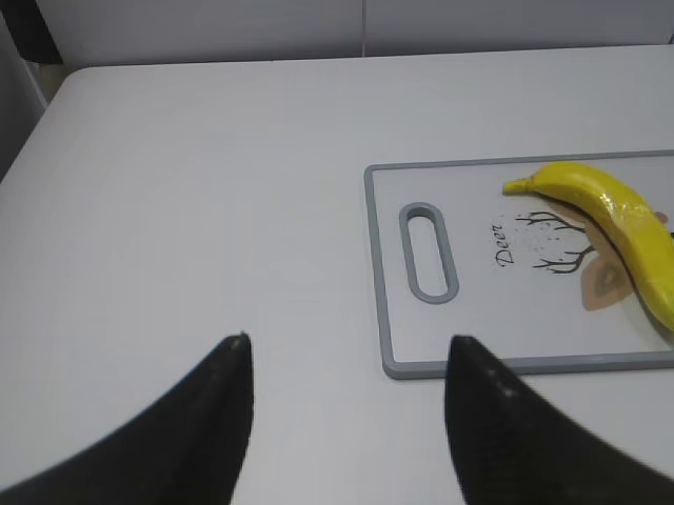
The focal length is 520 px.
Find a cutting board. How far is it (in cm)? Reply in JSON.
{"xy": [524, 278], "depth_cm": 42.1}
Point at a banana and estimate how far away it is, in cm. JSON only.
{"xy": [621, 213], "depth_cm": 42.6}
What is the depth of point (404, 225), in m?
0.465
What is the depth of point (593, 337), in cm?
38.5
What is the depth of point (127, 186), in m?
0.525
